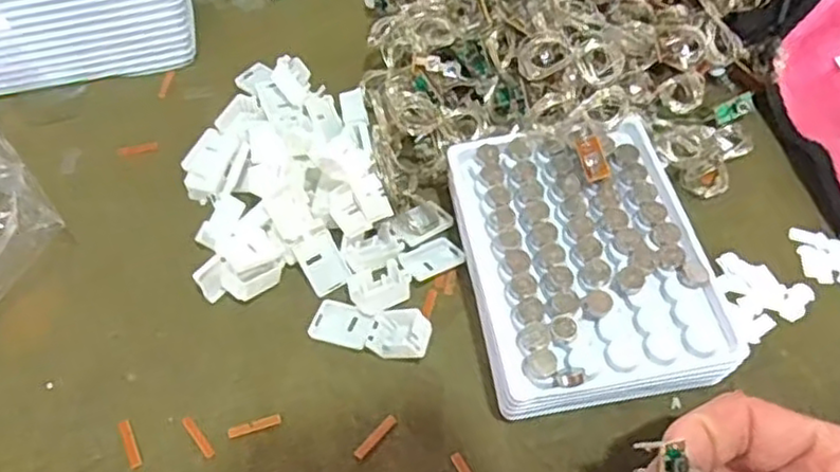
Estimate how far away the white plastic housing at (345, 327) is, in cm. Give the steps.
Edges: (313, 317), (370, 334)
Physical size ≈ 2.7 cm
Size in the image = √((370 - 313)² + (334 - 317)²) = 59 px
Focal length ≈ 710 px
Depth = focal length × physical size / size in the image = 710 × 2.7 / 59 = 32.5 cm
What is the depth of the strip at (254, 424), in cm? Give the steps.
Edges: (227, 434), (281, 418)
Physical size ≈ 2.4 cm
Size in the image = √((281 - 227)² + (434 - 418)²) = 56 px
Depth = focal length × physical size / size in the image = 710 × 2.4 / 56 = 30.4 cm
